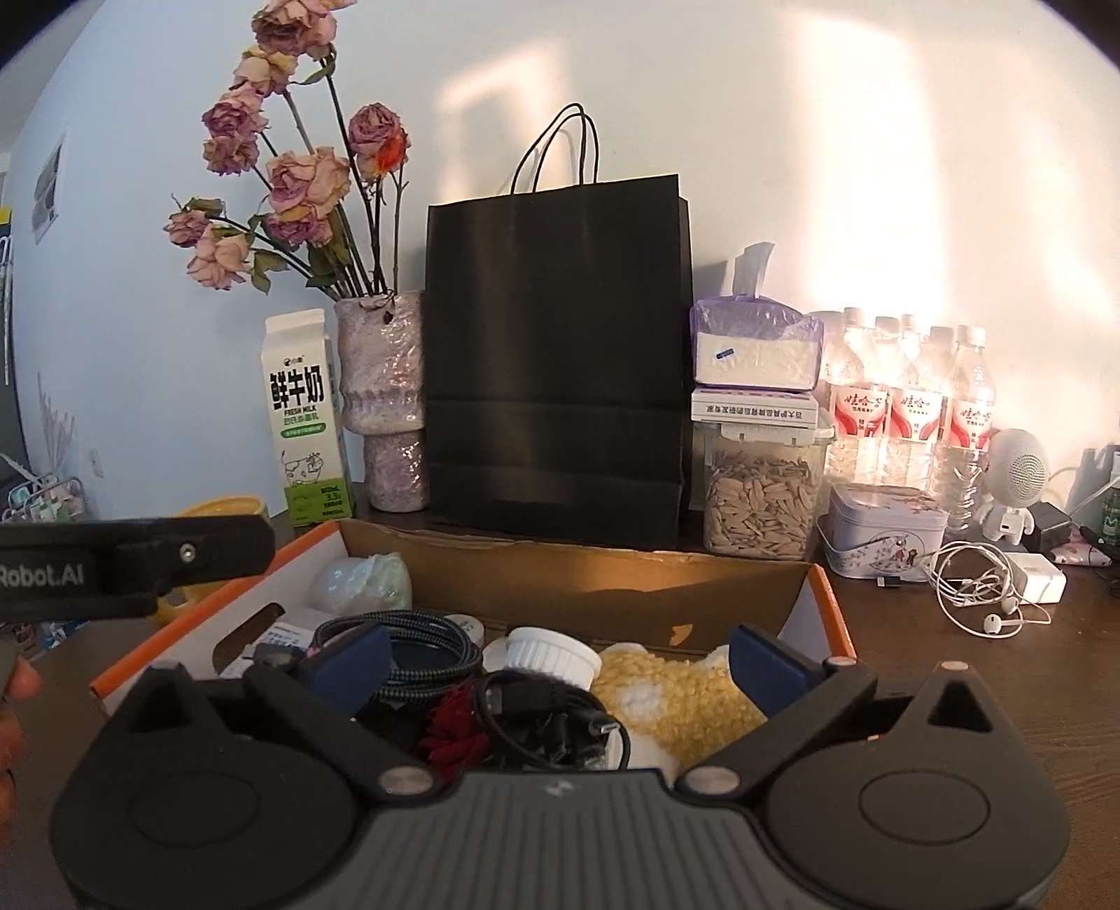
<question>If you average the pixel positions of the white ribbed cup and the seed jar, is the result to the left or right of the white ribbed cup?</question>
<answer>Right.</answer>
<question>Towing the seed jar and the white ribbed cup away from the lens together, is the white ribbed cup the trailing one?</question>
<answer>Yes.</answer>
<question>If this photo were printed on thin paper and viewed through the back against a light, would the seed jar appear to the left or right of the white ribbed cup?</question>
<answer>Left.</answer>
<question>A list sorted from nearest to farthest from the camera puts the white ribbed cup before the seed jar. Is that order wrong or correct?</question>
<answer>Correct.</answer>
